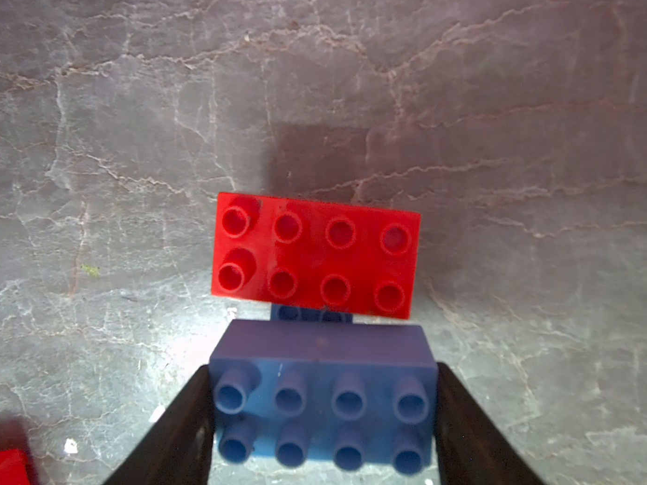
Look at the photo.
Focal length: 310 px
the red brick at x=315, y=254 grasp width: 1.2 inches
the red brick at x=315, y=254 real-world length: 2.5 inches
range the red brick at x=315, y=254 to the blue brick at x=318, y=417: 1.6 inches
